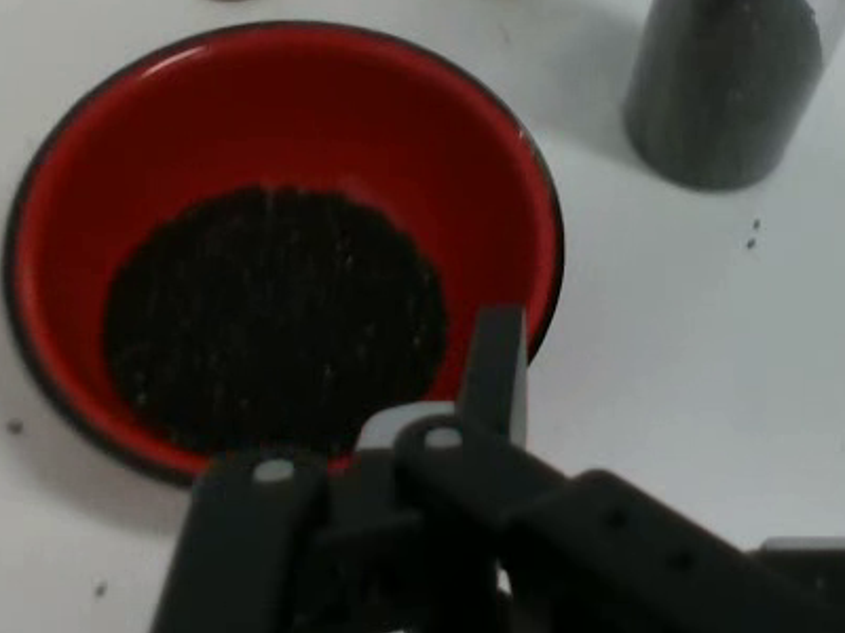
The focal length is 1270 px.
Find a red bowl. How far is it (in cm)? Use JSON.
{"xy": [427, 146], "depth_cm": 41.8}
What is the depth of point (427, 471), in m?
0.131
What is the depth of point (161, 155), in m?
0.405
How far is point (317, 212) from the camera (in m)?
0.424
